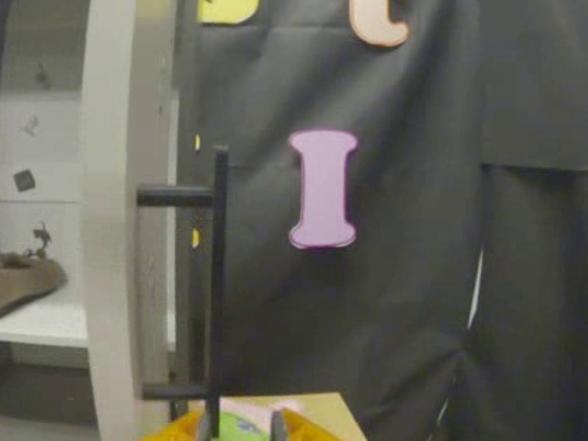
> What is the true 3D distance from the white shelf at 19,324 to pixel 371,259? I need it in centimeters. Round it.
The estimated distance from pixel 371,259 to the white shelf at 19,324 is 83 cm.
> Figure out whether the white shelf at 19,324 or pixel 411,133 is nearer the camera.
Of the two, pixel 411,133 and the white shelf at 19,324, the one nearest the camera is the white shelf at 19,324.
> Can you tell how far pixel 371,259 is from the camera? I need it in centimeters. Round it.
In camera coordinates, pixel 371,259 has a depth of 113 cm.
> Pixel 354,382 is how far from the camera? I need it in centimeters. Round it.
The range from the camera to pixel 354,382 is 117 cm.
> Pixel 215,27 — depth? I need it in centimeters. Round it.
The depth of pixel 215,27 is 98 cm.
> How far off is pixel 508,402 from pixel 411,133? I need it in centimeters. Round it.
A string stretched from pixel 411,133 to pixel 508,402 would measure 83 cm.
